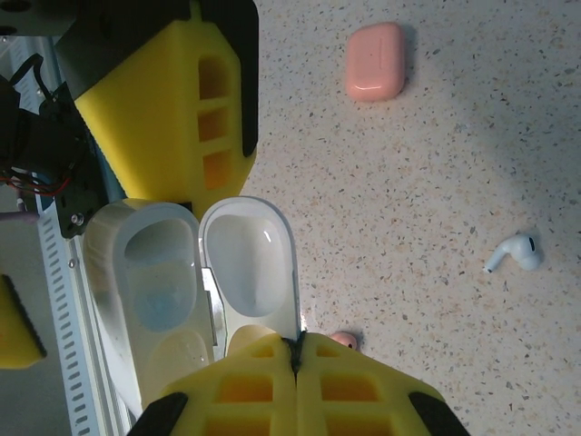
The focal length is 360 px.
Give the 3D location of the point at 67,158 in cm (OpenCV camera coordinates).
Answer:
(-25.6, -7.2, 40.2)

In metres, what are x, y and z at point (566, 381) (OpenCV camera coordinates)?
(0.159, 0.092, 0.204)

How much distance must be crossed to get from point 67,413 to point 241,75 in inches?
16.94

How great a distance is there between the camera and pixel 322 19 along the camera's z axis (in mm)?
310

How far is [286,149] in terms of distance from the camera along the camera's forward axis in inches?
12.03

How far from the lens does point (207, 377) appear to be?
68 mm

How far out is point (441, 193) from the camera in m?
0.248

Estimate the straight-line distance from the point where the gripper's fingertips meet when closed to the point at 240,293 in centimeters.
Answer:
2.4

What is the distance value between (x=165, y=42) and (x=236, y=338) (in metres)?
0.069

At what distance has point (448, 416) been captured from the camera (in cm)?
5.5

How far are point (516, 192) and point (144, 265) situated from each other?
0.233m

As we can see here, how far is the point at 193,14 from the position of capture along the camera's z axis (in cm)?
7.4

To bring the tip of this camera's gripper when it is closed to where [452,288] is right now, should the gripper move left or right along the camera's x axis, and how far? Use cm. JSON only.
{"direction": "right", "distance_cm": 10.6}

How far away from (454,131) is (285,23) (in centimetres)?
18.7

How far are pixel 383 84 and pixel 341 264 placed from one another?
0.449ft

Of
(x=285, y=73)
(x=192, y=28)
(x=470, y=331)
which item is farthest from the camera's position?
(x=285, y=73)

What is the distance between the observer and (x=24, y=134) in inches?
14.41

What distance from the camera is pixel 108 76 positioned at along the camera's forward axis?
81mm

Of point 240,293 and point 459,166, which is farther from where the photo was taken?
point 459,166

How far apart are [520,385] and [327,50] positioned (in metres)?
0.284

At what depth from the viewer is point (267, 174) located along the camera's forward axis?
31.0 centimetres

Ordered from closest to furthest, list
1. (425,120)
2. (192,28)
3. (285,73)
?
(192,28), (425,120), (285,73)

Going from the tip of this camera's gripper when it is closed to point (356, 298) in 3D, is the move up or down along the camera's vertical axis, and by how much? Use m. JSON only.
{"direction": "down", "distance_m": 0.022}

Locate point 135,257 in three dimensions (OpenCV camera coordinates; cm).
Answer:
(-3.7, 0.9, 8.5)

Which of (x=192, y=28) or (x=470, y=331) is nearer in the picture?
(x=192, y=28)

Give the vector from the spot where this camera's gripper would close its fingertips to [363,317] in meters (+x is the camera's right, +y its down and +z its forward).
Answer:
(0.051, 0.035, 0.164)

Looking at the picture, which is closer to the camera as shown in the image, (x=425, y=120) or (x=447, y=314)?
(x=447, y=314)
